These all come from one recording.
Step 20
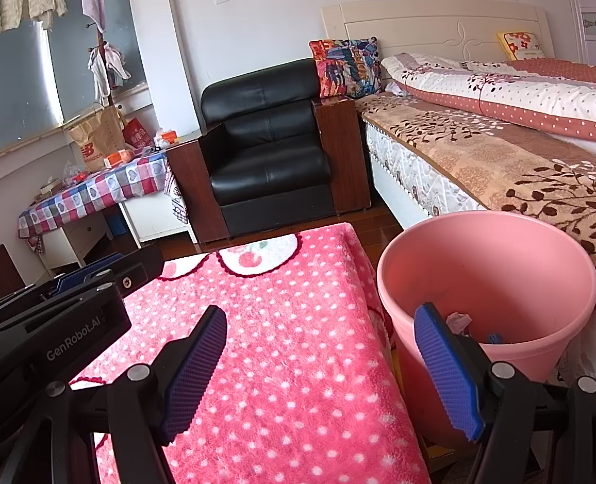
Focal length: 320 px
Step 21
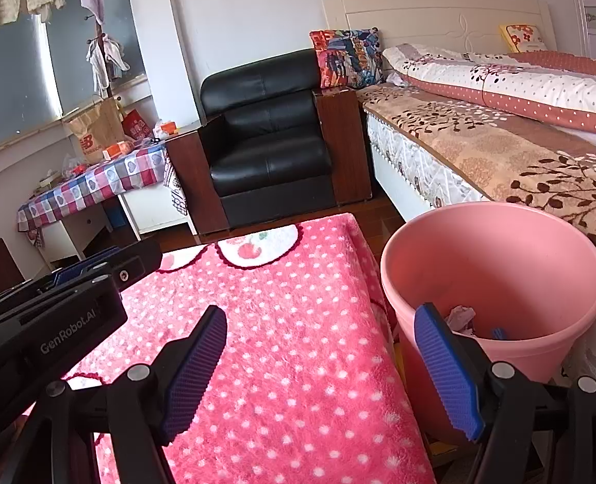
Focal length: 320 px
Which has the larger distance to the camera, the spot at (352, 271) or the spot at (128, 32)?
The spot at (128, 32)
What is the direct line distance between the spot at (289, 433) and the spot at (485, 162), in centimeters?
52.5 cm
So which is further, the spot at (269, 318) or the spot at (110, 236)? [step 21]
The spot at (110, 236)
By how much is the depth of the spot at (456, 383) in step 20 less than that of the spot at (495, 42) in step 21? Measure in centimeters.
143.6 cm
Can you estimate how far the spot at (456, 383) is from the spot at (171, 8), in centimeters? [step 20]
229.1 cm
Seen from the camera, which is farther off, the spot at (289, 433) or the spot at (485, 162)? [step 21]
The spot at (485, 162)
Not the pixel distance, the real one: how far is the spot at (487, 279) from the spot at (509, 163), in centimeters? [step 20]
27.0 cm
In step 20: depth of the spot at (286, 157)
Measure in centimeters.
141.8 cm
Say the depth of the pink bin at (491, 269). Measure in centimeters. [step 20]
34.8 cm
